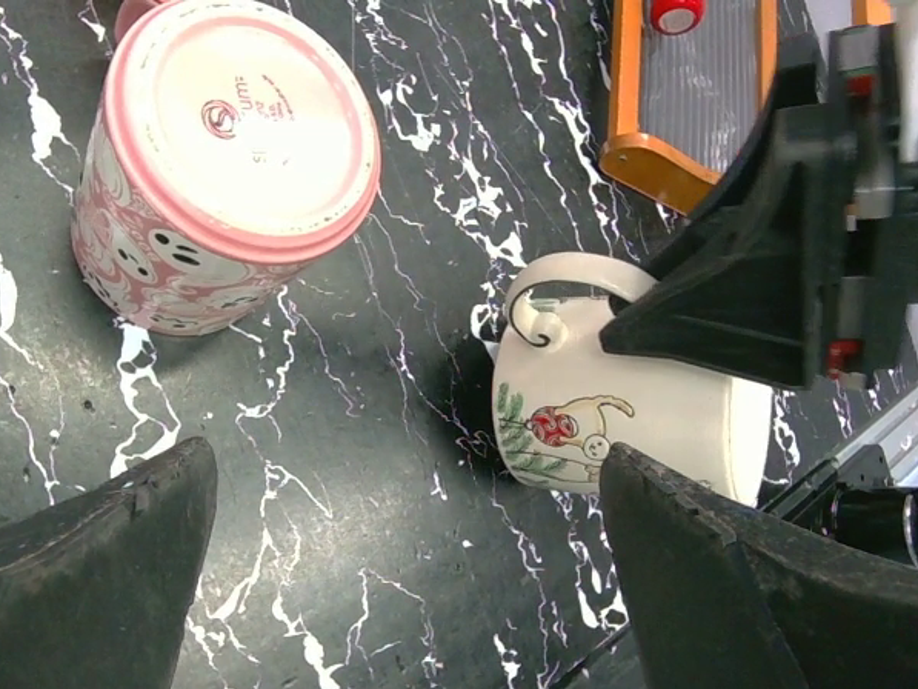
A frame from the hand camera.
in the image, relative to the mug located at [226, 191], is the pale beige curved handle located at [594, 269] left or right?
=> right
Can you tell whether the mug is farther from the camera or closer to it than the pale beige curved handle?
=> closer
